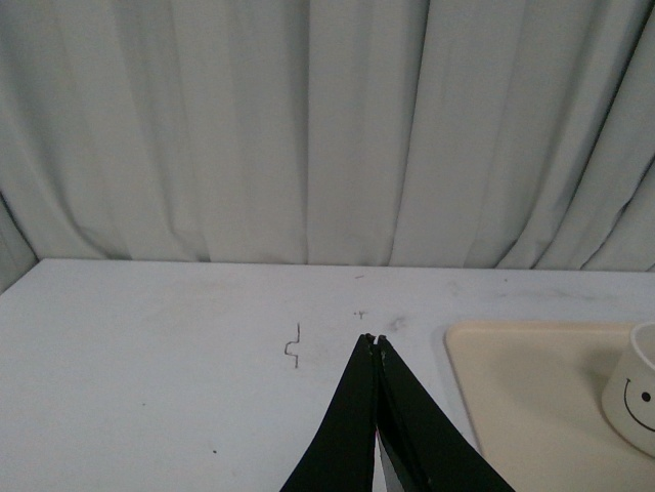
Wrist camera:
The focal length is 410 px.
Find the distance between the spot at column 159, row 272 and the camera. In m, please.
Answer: 0.589 metres.
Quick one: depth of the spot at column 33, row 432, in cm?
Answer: 36.3 centimetres.
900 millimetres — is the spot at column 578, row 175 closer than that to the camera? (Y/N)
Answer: Y.
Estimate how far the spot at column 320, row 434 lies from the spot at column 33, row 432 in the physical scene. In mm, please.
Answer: 417 millimetres.
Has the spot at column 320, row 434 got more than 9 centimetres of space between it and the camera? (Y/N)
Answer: N.
